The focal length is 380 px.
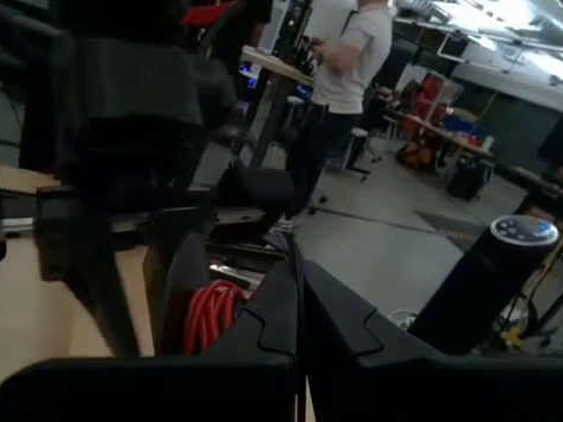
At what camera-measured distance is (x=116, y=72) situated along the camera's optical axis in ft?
0.473

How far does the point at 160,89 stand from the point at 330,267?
2.395 m

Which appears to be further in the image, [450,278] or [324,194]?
[324,194]

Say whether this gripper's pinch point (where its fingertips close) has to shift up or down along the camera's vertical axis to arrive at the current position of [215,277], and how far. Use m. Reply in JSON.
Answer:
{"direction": "down", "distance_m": 0.086}

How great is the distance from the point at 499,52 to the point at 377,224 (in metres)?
3.408

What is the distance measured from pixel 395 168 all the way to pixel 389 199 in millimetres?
1397

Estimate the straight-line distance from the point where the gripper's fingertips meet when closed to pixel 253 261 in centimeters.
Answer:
57.9

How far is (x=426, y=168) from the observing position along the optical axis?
5574mm

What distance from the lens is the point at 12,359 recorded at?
1.205 feet

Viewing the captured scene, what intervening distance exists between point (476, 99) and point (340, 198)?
2923 mm

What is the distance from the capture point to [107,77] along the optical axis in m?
0.142

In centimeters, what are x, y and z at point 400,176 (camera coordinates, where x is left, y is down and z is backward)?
(-162.2, -47.3, -531.9)

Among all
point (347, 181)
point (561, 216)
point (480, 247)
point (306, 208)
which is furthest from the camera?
point (347, 181)

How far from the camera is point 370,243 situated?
120.92 inches

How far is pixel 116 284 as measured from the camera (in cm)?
16.4

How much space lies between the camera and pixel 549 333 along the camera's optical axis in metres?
2.435

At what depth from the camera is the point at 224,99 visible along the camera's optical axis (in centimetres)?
17.9

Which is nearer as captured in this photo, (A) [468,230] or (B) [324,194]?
(B) [324,194]

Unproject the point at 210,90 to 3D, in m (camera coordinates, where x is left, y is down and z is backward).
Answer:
(0.033, -0.055, -0.173)

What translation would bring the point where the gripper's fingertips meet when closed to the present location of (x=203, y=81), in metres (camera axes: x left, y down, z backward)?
(0.040, -0.077, -0.061)

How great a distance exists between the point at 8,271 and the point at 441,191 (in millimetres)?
5544

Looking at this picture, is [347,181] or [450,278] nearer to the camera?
[450,278]

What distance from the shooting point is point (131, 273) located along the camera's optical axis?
53.3 centimetres

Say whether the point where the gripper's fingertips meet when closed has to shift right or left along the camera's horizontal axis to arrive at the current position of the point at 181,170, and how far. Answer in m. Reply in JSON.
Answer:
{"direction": "left", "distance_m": 0.055}

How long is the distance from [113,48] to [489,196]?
234.47 inches

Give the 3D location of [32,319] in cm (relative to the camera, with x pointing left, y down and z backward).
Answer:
(28.5, 12.4, -41.5)

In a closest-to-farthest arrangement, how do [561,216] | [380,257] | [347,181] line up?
[561,216], [380,257], [347,181]
